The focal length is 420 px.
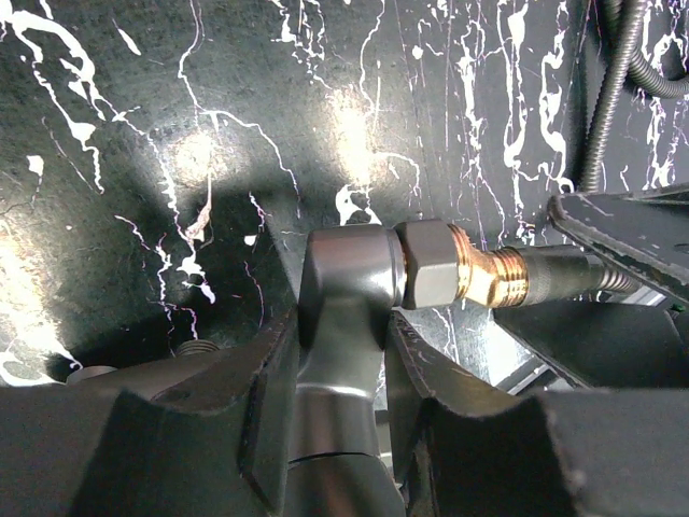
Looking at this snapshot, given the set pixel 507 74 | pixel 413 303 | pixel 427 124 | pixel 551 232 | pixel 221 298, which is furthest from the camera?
pixel 551 232

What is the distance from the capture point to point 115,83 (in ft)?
0.538

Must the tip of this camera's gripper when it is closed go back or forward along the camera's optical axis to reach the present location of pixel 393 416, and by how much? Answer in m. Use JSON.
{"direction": "back", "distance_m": 0.030}

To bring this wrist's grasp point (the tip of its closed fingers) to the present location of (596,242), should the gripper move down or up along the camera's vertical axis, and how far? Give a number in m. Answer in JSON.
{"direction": "up", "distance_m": 0.025}

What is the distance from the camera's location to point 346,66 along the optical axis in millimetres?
210

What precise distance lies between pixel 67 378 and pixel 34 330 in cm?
2.6

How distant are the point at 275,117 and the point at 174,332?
11.3 cm

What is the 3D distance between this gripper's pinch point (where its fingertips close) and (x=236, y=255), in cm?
8.0

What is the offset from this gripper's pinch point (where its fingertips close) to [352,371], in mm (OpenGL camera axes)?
(4, -19, 0)

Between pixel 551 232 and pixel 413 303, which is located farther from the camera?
pixel 551 232

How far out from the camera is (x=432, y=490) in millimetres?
71

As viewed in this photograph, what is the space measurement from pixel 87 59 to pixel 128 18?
0.022 m

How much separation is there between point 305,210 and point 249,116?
53 mm

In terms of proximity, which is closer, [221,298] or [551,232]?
[221,298]

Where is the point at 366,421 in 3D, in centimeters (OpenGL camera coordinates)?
(0.8, -5.9, -15.6)

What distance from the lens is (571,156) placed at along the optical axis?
31.6 cm

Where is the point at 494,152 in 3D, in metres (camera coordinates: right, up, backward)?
(0.098, 0.072, -0.275)

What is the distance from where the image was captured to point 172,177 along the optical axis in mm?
183

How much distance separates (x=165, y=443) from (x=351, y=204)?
194 mm

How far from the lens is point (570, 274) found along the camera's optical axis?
0.145 m

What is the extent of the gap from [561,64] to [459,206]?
0.126m

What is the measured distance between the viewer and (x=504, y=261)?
139mm

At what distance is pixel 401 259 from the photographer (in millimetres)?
125

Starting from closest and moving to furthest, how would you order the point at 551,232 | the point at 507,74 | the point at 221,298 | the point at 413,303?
the point at 413,303 → the point at 221,298 → the point at 507,74 → the point at 551,232

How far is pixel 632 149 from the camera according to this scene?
1.165 ft

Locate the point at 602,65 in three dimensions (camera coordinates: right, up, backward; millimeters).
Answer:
(190, 146, -308)

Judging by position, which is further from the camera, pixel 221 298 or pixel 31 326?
pixel 221 298
